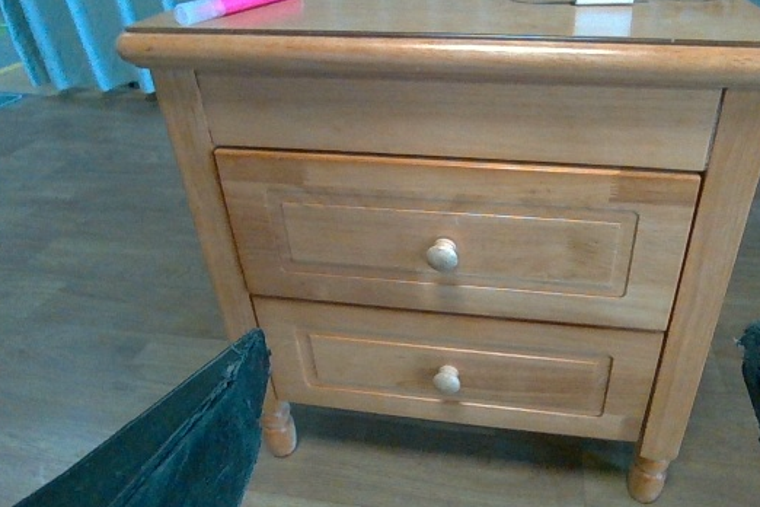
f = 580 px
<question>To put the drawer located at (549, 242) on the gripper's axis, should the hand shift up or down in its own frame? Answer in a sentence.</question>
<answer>For pointing at the drawer located at (549, 242), the required vertical shift in the gripper frame is down.</answer>
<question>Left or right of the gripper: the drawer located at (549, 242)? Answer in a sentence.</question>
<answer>With the gripper as reference, the drawer located at (549, 242) sits to the right.</answer>
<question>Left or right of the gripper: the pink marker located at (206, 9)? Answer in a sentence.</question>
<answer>With the gripper as reference, the pink marker located at (206, 9) sits to the left.</answer>
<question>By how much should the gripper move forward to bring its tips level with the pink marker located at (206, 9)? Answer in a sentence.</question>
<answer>The pink marker located at (206, 9) lies ahead of the gripper tips, along the gripper axis, by 14.8 inches.</answer>
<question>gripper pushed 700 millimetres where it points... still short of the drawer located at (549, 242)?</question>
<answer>Nope</answer>
